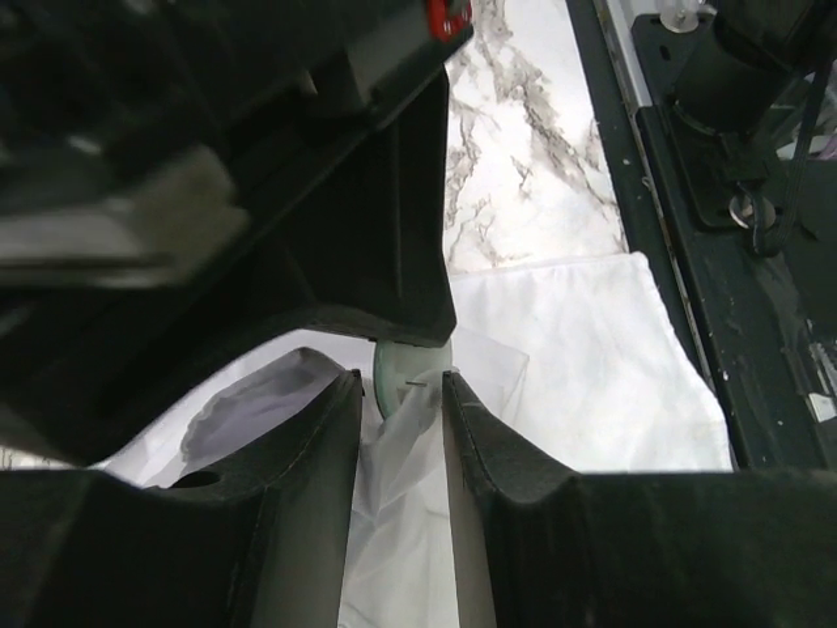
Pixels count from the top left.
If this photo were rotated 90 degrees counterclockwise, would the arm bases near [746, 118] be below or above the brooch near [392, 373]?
Above.
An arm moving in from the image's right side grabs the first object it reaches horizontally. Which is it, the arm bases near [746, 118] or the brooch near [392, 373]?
The arm bases.
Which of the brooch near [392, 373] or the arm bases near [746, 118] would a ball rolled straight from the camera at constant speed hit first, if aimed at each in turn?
The brooch.
